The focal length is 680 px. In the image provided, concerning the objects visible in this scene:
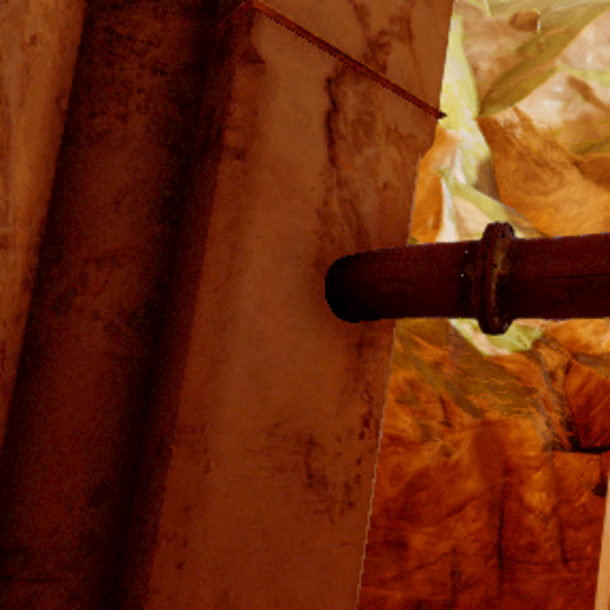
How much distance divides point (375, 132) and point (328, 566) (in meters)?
3.47

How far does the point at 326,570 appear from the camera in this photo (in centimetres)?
503

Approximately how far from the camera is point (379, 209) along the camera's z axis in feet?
18.7

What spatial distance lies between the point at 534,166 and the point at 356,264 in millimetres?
16215

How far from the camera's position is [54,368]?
180 inches

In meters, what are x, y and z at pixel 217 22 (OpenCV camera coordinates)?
(-0.70, -2.16, 5.63)

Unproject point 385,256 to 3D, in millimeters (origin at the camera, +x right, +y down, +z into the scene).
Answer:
(556, -308, 4926)

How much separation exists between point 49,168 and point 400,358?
843 centimetres

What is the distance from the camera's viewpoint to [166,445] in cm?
458

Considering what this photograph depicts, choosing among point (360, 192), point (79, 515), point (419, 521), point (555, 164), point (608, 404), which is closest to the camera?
point (79, 515)

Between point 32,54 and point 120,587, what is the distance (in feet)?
11.8

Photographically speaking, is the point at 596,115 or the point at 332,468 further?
the point at 596,115

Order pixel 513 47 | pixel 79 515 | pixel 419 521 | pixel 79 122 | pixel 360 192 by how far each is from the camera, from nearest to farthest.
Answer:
pixel 79 515 → pixel 79 122 → pixel 360 192 → pixel 419 521 → pixel 513 47

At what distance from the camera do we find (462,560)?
1139 cm

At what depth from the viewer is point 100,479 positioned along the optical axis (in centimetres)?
467

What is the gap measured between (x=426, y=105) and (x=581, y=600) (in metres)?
10.2

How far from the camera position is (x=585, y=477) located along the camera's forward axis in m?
12.8

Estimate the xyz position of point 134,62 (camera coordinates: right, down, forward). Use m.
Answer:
(-1.26, -1.73, 5.22)

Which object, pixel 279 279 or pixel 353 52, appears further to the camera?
pixel 353 52

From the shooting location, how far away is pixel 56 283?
184 inches

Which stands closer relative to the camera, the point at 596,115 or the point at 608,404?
the point at 608,404

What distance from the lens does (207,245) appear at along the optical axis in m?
4.85

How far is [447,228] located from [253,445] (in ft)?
37.4
